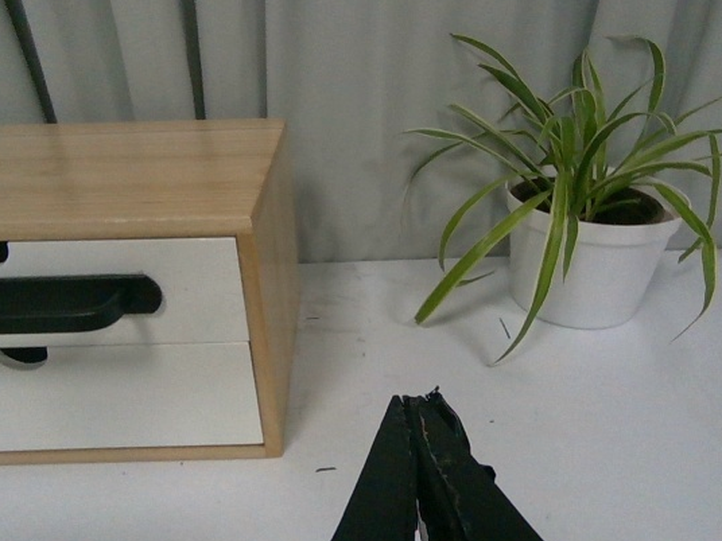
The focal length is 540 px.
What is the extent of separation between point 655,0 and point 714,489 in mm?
455

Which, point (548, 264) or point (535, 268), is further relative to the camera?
point (535, 268)

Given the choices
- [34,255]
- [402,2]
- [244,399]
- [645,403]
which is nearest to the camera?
[34,255]

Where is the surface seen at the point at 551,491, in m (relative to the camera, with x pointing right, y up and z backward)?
(0.141, -0.164, -0.394)

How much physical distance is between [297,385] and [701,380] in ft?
1.231

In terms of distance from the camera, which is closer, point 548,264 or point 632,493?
point 632,493

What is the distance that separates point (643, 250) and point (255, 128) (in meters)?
0.386

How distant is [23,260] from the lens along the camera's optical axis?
12.78 inches

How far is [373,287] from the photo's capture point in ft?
2.132

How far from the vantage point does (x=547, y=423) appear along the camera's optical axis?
1.493ft

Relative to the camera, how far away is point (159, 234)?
0.319 meters

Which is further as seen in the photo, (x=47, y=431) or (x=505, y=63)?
(x=505, y=63)

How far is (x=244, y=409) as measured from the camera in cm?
39.1

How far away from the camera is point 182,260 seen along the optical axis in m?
0.328

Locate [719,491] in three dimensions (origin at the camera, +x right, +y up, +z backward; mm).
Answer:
(263, -163, -394)

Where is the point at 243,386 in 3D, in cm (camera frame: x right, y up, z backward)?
(-8.5, -8.4, -38.0)

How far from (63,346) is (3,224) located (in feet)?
0.295

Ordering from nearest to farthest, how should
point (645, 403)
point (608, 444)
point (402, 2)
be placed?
point (608, 444), point (645, 403), point (402, 2)

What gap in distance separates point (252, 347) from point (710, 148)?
529 mm

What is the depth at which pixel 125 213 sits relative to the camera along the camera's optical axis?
32.5 cm

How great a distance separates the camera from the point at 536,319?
588 millimetres

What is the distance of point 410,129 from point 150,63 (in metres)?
0.281

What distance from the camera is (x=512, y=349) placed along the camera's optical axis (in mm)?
508
